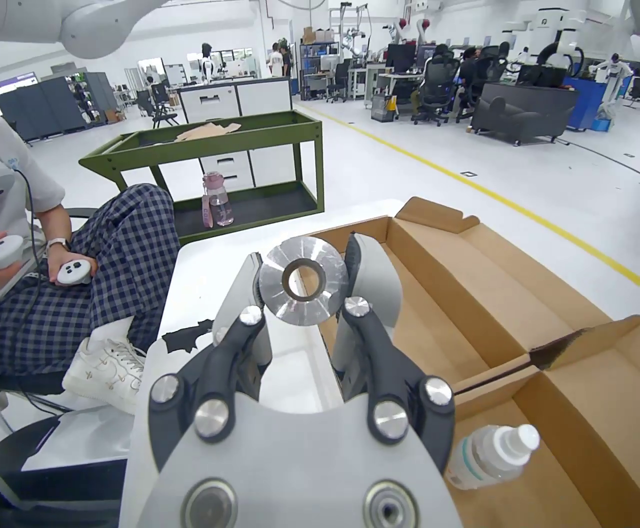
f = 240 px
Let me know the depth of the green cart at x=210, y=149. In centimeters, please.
Its depth is about 71.1 centimeters.

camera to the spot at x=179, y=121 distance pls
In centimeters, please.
Somewhere near 417.6 centimeters.

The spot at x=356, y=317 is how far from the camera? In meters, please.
Close to 0.087 meters.

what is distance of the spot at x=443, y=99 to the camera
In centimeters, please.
That's 362.4 centimeters.

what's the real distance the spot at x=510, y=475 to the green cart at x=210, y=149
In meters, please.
Estimated: 0.860 meters.

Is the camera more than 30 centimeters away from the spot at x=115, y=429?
Yes

